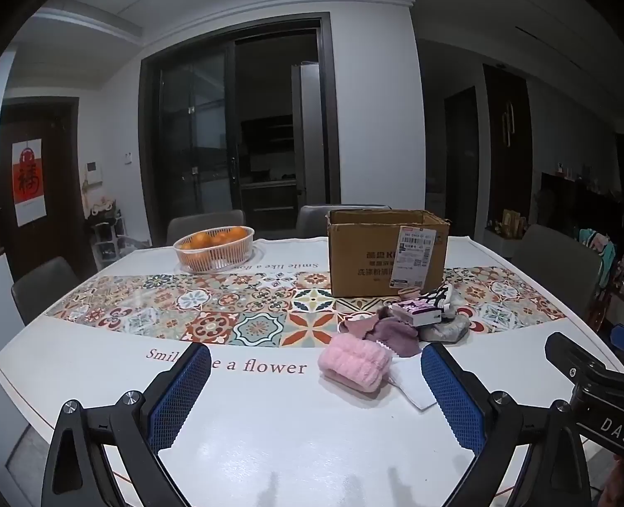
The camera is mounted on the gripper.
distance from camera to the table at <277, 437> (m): 0.221
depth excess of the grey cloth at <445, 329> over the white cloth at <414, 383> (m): 0.074
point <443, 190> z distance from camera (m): 3.488
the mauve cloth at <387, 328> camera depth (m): 0.355
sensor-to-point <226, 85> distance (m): 1.525
